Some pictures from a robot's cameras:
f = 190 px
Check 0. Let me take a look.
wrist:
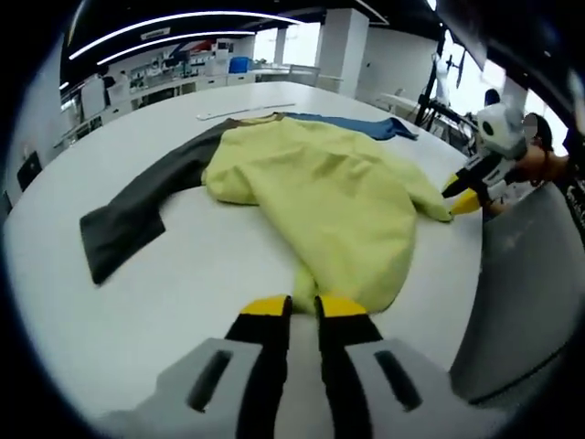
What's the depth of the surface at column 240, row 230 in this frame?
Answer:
That's 16.6cm.
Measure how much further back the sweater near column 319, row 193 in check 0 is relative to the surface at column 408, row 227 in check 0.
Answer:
My estimate is 3.1cm.
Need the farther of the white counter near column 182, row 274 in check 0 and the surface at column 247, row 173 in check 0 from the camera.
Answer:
It's the surface at column 247, row 173 in check 0.
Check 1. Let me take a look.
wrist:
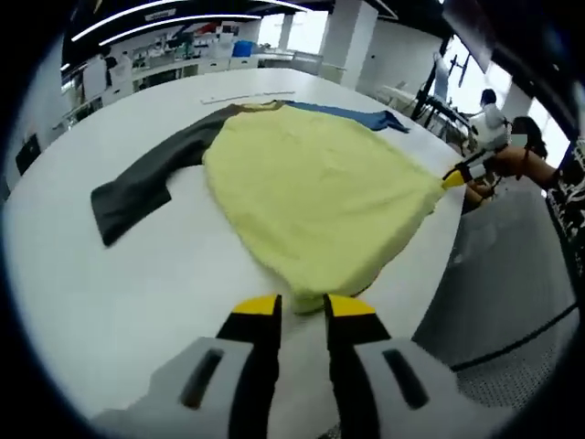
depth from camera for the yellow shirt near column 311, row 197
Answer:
I'd estimate 21.6cm.
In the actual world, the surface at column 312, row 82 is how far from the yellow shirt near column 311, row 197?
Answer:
About 77.4cm, straight-line.
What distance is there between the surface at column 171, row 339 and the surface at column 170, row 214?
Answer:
I'd say 12.5cm.
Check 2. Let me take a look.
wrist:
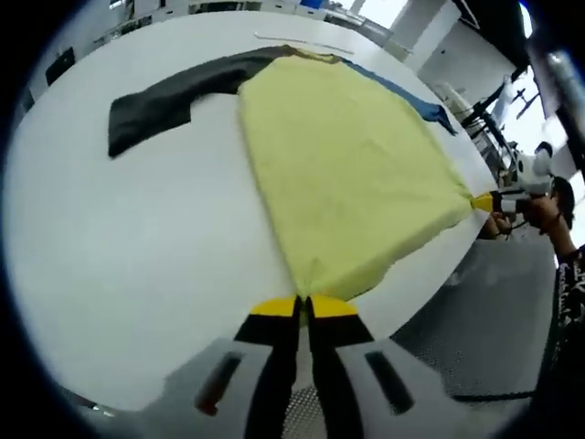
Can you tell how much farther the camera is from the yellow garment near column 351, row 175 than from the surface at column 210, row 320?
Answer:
Estimated 7.9cm.
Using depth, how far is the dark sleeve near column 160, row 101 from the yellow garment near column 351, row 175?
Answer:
About 23.1cm.
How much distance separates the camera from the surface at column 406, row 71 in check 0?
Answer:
I'd estimate 312.0cm.
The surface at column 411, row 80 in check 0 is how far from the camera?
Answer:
It's roughly 315.7cm from the lens.
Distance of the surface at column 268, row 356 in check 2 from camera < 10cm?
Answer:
yes
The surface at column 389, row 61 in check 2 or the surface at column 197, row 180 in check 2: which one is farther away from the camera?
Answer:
The surface at column 389, row 61 in check 2.
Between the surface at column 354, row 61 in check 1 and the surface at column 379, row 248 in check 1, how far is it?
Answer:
My estimate is 477.0cm.
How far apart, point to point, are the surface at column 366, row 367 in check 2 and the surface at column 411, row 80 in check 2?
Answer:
Somewhere around 82.0cm.
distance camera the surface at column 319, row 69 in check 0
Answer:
Roughly 218.5cm.
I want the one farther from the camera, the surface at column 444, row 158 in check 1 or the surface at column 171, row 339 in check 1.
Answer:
I'd go with the surface at column 444, row 158 in check 1.
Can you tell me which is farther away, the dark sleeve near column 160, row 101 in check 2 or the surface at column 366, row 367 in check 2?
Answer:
The more distant is the dark sleeve near column 160, row 101 in check 2.
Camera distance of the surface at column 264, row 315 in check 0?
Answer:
It's roughly 9.0cm from the lens.
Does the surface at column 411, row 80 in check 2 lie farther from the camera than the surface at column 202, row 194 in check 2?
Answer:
yes
